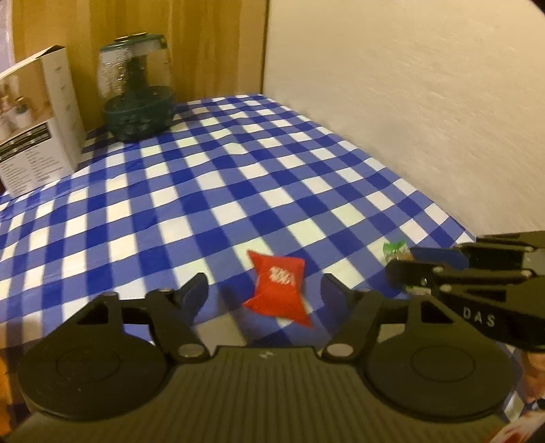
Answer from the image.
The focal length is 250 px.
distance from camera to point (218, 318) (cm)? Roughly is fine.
Around 17 cm.
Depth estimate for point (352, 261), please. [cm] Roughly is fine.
Around 21 cm.
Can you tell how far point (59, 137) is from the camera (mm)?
Around 246 mm.
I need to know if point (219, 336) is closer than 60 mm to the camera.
No.
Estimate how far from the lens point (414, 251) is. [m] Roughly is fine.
Around 0.18 m.
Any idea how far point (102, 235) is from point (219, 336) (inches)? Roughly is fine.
Around 6 in.
